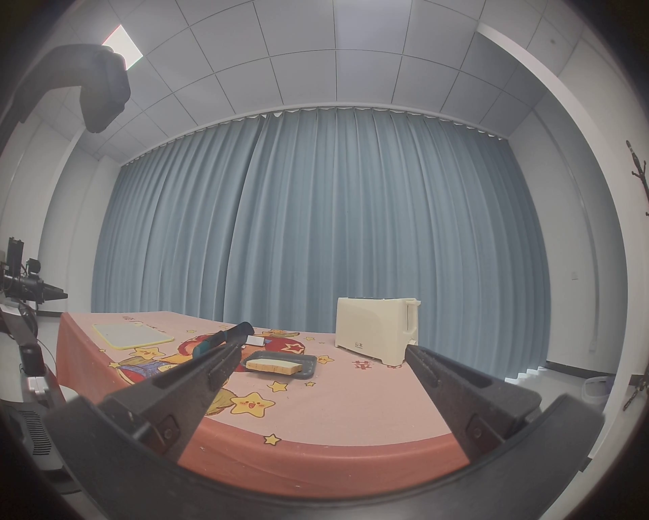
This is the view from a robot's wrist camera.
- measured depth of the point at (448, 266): 1.17 meters
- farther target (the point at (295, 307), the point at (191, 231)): The point at (191, 231)
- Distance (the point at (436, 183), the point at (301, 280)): 1.39 meters
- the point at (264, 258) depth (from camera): 1.30 meters
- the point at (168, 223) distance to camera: 1.43 meters
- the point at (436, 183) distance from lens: 1.29 meters
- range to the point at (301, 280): 1.23 meters
